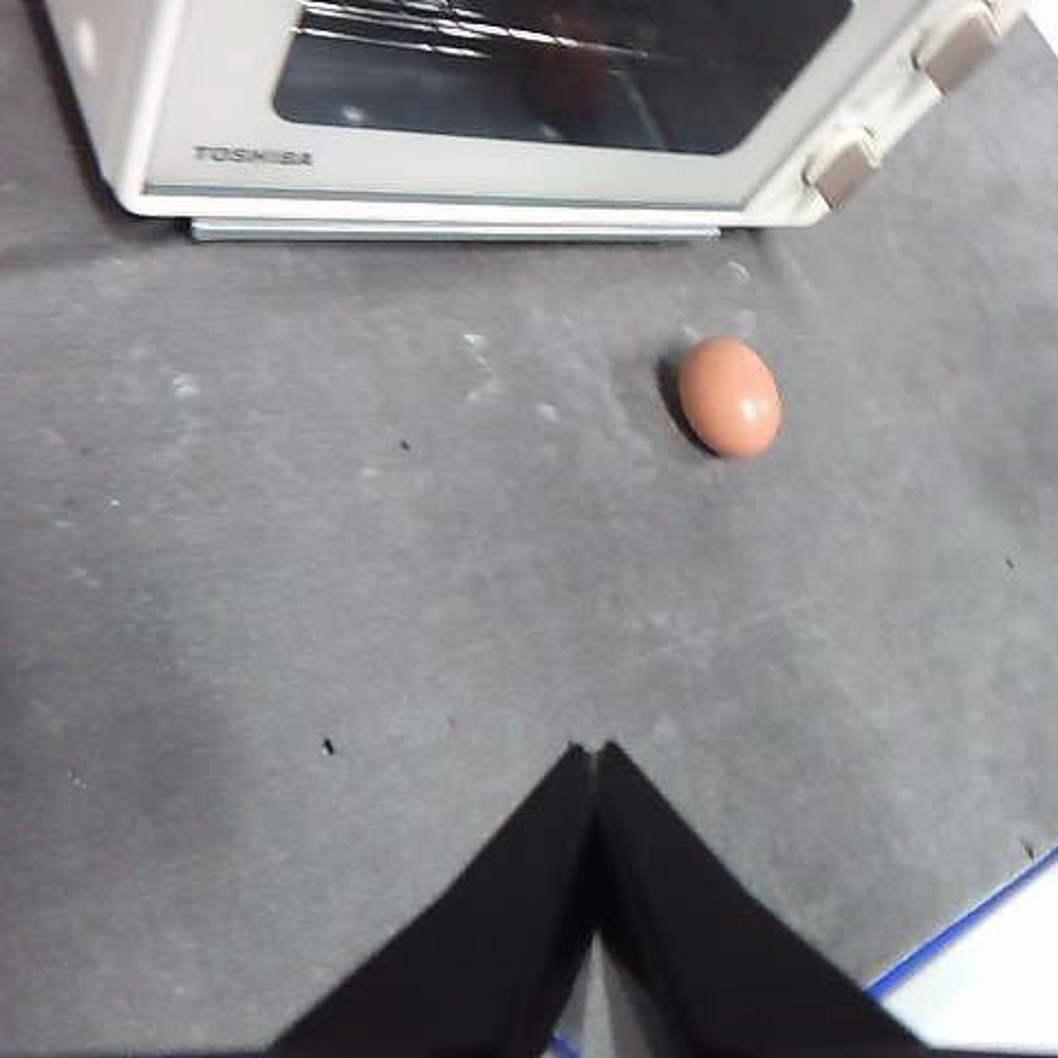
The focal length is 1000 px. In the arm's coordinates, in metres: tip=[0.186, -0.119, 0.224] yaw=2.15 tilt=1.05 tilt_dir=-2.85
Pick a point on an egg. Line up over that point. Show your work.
Egg: at (728, 395)
Going straight down, the gripper lands at: (263, 1042)
Offset right in the image ≈ 0.147 m
Offset up in the image ≈ 0.267 m
Image right, in the arm's axes = (cos(yaw), sin(yaw)) = (cos(2.15), sin(2.15)) = (-0.547, 0.837)
Image up, in the arm's axes = (-sin(yaw), cos(yaw)) = (-0.837, -0.547)
Move = offset right × image right + offset up × image up = 0.147 × (-0.547, 0.837) + 0.267 × (-0.837, -0.547) = (-0.304, -0.023) m
New position = tip + move = (0.186, -0.119) + (-0.304, -0.023) = (-0.118, -0.142) m
Distance to move = √((-0.304)² + (-0.023)²) = 0.305 m
Lined up before moving (within 0.02 m)? 0.305 ≥ 0.02, so no
